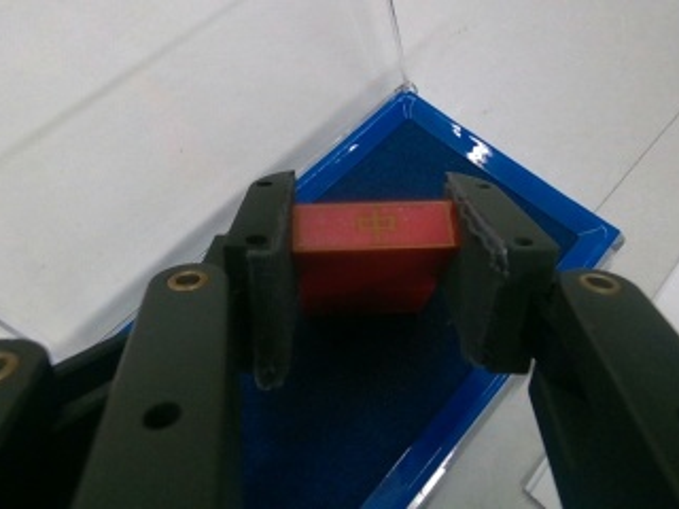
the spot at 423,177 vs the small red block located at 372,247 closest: the small red block located at 372,247
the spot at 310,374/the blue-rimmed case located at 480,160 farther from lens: the blue-rimmed case located at 480,160
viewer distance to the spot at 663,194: 15.9 centimetres
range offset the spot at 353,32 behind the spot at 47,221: 3.9 centimetres
